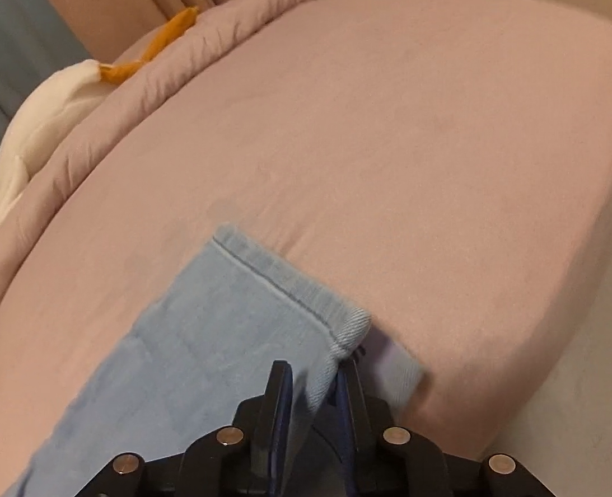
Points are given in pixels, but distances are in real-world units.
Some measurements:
line length the point at column 158, row 187 to the point at column 309, row 365:
0.28 metres
line length the point at column 322, row 441 to the point at column 371, row 470:
0.06 metres
line length the point at column 133, row 250 to the point at column 500, row 495:
0.31 metres
the point at column 309, row 365 observed depth:
0.13 metres
the point at column 229, row 122 camera depth:
0.35 metres
distance camera to the point at column 133, row 250:
0.29 metres
